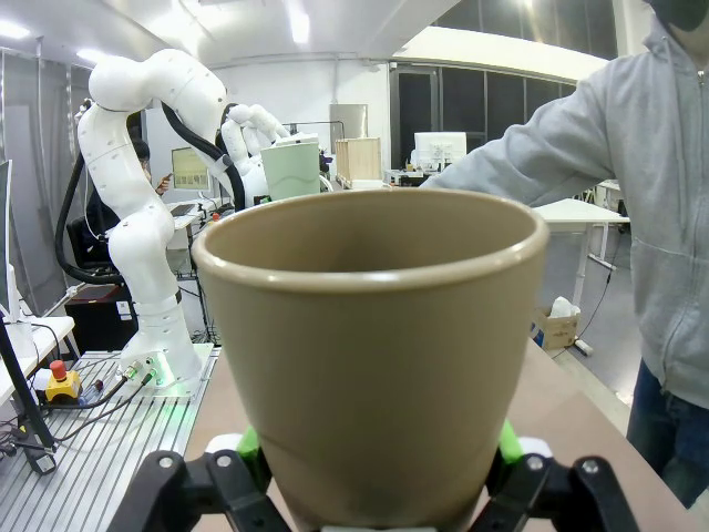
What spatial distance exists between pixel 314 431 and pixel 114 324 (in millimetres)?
2373

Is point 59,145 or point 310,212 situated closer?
point 310,212

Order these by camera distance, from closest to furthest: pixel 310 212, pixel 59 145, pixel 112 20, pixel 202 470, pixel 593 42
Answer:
pixel 202 470 < pixel 310 212 < pixel 112 20 < pixel 59 145 < pixel 593 42

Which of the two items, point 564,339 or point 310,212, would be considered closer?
point 310,212

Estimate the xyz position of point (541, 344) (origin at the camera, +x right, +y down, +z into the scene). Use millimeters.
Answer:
(1157, 385, 2260)

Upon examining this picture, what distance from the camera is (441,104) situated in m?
5.601

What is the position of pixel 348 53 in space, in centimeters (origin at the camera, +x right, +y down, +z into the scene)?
(-9.2, -336.0, 519.0)

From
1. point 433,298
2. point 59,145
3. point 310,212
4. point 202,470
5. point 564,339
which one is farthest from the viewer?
point 59,145

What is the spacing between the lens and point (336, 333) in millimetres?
64

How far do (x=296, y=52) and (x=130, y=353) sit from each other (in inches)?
217.32

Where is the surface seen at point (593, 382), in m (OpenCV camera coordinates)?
(1.351, 0.571, 1.920)

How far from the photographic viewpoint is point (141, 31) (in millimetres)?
3375

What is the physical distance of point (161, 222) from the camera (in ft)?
2.473

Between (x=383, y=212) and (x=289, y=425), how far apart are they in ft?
0.240

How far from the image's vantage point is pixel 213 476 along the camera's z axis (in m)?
0.090

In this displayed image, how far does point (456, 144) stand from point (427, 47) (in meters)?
1.856

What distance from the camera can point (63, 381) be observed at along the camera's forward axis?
29.18 inches

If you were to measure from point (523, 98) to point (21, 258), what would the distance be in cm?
710.1

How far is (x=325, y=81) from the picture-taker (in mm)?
5420

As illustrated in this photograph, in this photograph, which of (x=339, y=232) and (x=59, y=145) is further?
(x=59, y=145)

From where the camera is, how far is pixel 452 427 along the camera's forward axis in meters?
0.075

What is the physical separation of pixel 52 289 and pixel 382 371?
189.67 inches

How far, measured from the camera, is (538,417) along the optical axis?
512mm
